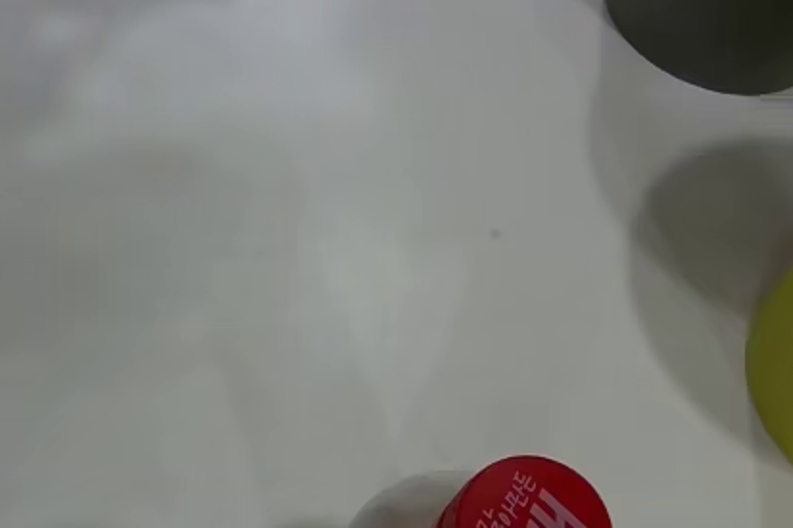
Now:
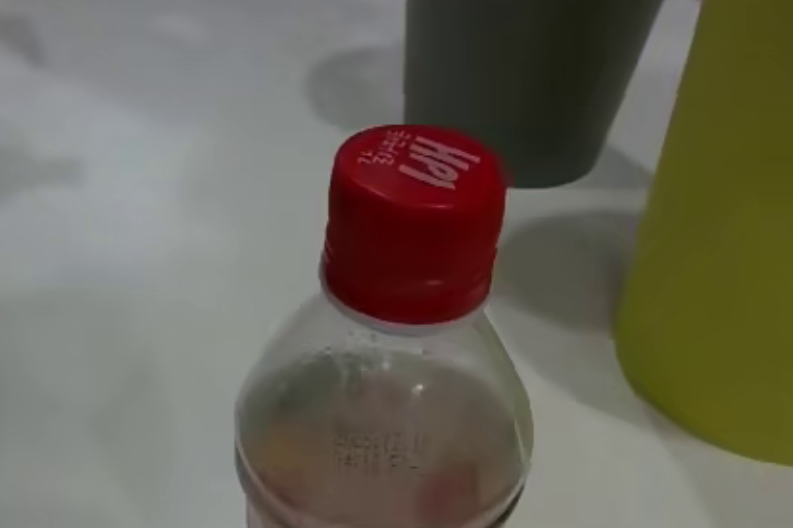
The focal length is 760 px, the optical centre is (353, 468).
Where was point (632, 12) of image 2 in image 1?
out of view
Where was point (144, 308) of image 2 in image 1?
[276, 192]
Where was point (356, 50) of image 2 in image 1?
out of view
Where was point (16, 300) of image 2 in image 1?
[150, 158]
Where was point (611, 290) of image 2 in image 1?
[771, 259]
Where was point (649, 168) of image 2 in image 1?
out of view
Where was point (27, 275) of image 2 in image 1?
[164, 126]
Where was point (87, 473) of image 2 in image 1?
[197, 385]
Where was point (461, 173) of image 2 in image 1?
out of view
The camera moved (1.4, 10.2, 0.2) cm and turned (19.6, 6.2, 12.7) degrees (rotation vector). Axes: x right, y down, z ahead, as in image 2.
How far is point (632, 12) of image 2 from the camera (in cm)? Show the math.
Match in image 1: out of view, so can't triangulate
Depth ≈ 46.4 cm
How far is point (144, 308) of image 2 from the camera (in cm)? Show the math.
Match in image 1: (276, 192)
Lens distortion: small
Corrected for the turn = (276, 192) rotated by (-19.6, -6.2, -12.7) degrees = (170, 490)
Disparity in y = 490 - 308 = 182 px
Pixels from centre = 490 - 468 = 22 px
Depth = (focal length × move down - pixels from centre × move ahead) / disparity = (760 × 10.2 - 22 × 0.2) / 182 = (7752 - 4.4) / 182 = 7747.6 / 182 = 42.6 cm
